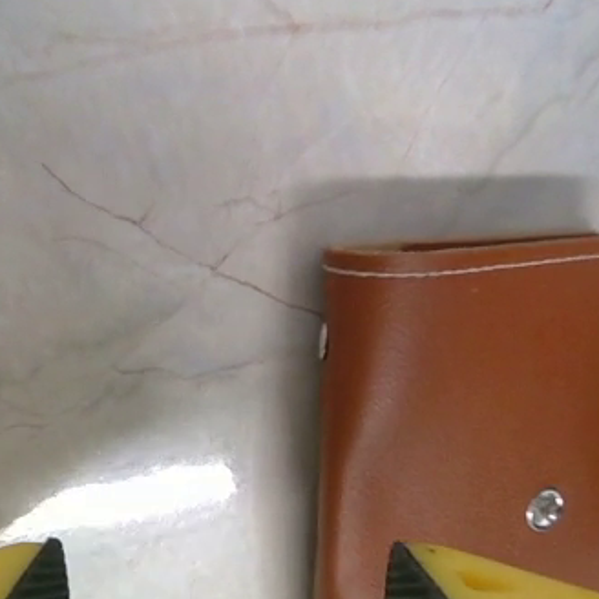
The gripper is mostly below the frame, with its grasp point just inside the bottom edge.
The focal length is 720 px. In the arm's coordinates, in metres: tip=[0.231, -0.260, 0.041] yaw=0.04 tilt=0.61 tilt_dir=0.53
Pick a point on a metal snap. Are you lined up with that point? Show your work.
Metal snap: at (545, 510)
Going straight down, the gripper lands at: (142, 508)
Gap right in the picture ≈ 0.076 m
Gap up in the picture ≈ -0.012 m
Picture right, in the arm's axes = (cos(yaw), sin(yaw)) = (cos(0.04), sin(0.04)) = (0.999, 0.040)
Picture up, in the arm's axes = (-sin(yaw), cos(yaw)) = (-0.040, 0.999)
Move = gap right × picture right + gap up × picture up = 0.076 × (0.999, 0.040) + (-0.012) × (-0.040, 0.999) = (0.076, -0.009) m
Target = tip + move = (0.231, -0.260) + (0.076, -0.009) = (0.307, -0.269) m
Length of the move = √(0.076² + (-0.009)²) = 0.077 m
Lined up (within 0.02 m)? 0.077 ≥ 0.02, so no
